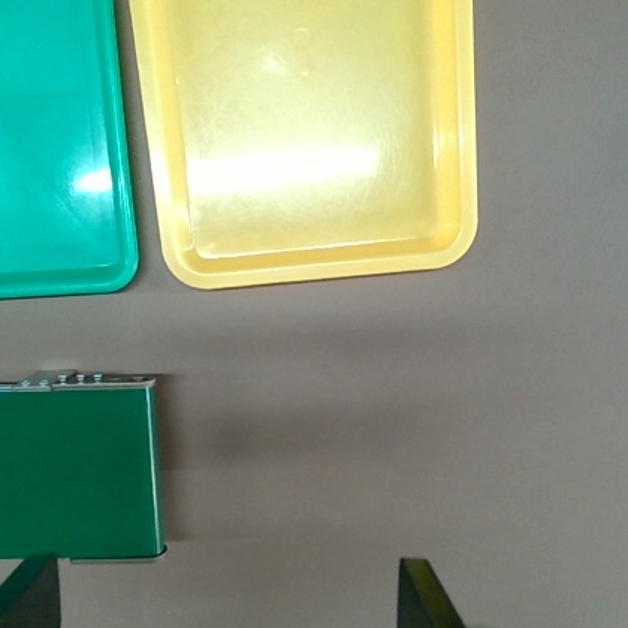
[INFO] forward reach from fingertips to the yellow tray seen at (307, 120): 35.2 cm
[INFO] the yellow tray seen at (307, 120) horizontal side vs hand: right
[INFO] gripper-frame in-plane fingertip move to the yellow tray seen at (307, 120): right by 4.3 cm, up by 22.4 cm
